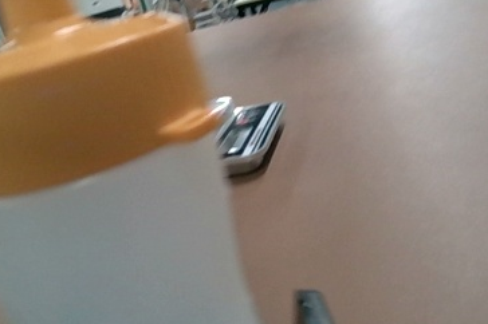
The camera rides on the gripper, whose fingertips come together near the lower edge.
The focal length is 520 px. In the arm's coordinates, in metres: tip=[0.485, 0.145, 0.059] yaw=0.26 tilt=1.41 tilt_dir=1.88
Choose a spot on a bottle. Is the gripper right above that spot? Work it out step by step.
Bottle: at (110, 241)
Going straight down, the gripper lands: below the image
Offset right in the image ≈ 0.011 m
Offset up in the image ≈ -0.068 m (measured in the arm's xy plane; from this camera angle, the point appears above the landing spot)
Image right, in the arm's axes = (cos(yaw), sin(yaw)) = (cos(0.26), sin(0.26)) = (0.966, 0.257)
Image up, in the arm's axes = (-sin(yaw), cos(yaw)) = (-0.257, 0.966)
Move = offset right × image right + offset up × image up = 0.011 × (0.966, 0.257) + (-0.068) × (-0.257, 0.966) = (0.028, -0.063) m
Target = tip + move = (0.485, 0.145) + (0.028, -0.063) = (0.513, 0.082) m
Distance to move = √(0.028² + (-0.063)²) = 0.069 m
Lined up (within 0.02 m)? 0.069 ≥ 0.02, so no
